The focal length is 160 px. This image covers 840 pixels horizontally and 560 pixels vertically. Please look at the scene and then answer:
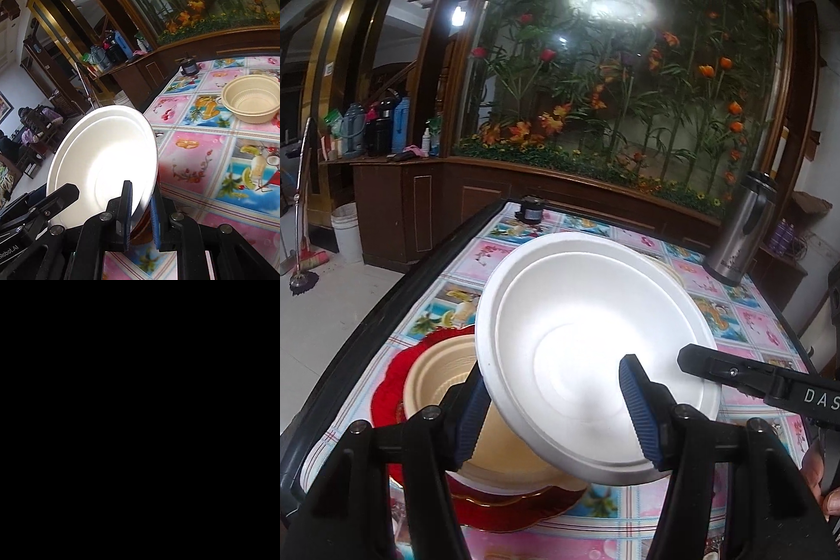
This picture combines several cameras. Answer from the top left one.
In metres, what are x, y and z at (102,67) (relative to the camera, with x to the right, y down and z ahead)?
(-0.442, -0.871, 1.734)

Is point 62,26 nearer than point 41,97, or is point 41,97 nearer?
point 62,26

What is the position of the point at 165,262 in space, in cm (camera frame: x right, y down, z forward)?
(3.8, 17.5, 17.7)

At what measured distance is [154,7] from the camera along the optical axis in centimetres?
106.8

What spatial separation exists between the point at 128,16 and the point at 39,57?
105.20 inches

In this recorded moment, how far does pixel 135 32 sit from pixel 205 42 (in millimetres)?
761

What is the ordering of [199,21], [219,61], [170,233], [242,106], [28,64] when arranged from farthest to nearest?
[28,64], [199,21], [219,61], [242,106], [170,233]

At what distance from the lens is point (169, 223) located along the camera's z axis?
7.5 cm

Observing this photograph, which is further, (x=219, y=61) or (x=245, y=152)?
(x=219, y=61)

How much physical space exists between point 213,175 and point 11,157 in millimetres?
4014

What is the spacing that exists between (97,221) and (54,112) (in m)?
3.64

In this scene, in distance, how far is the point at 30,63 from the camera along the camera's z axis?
11.670ft

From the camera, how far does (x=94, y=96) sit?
2.26 m

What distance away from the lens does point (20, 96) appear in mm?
3730

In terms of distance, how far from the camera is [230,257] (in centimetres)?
4.5

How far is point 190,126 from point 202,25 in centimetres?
114.1

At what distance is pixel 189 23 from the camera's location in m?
1.00

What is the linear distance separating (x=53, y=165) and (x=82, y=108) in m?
3.66

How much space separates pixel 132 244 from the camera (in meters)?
0.22

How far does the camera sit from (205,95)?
412 millimetres

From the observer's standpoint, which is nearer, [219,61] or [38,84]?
[219,61]

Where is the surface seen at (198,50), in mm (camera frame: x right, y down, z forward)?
(487, -746, 1123)

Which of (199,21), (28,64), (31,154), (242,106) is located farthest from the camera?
(28,64)
